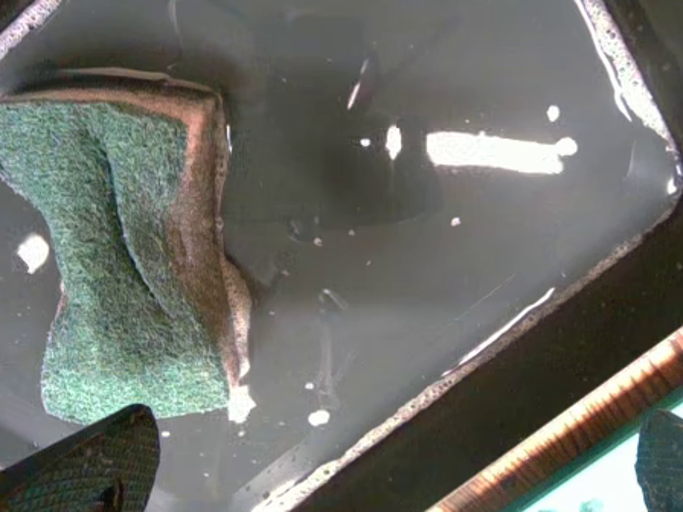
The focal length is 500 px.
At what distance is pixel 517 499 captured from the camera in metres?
0.211

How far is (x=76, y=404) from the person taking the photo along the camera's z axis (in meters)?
0.156

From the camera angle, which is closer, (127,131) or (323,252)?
(127,131)

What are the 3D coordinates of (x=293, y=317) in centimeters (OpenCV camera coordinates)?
(-1.6, 2.1, 17.2)

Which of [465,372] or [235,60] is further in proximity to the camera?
[465,372]

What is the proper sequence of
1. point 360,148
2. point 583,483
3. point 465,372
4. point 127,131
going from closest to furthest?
point 127,131, point 360,148, point 465,372, point 583,483

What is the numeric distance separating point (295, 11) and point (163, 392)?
11.5 centimetres

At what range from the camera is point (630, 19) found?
133 millimetres

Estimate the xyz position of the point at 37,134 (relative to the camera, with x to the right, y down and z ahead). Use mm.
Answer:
(-74, -30, 129)

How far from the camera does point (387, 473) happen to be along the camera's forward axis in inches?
7.05

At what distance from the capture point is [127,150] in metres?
0.130

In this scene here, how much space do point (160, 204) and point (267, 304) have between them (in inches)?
2.00

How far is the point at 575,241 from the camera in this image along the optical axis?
0.165 metres

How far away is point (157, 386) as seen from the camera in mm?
151

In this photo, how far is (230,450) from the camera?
19.2 centimetres

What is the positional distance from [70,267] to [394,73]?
0.104m

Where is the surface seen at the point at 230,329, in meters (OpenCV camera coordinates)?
(-0.033, 0.023, 0.157)

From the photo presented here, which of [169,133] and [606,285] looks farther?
[606,285]

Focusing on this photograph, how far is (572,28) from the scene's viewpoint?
0.138m

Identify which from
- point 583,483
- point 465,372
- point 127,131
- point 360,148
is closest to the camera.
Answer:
point 127,131

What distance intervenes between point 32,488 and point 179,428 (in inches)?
4.93

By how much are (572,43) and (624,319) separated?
88 mm

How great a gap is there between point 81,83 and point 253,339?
0.301 ft
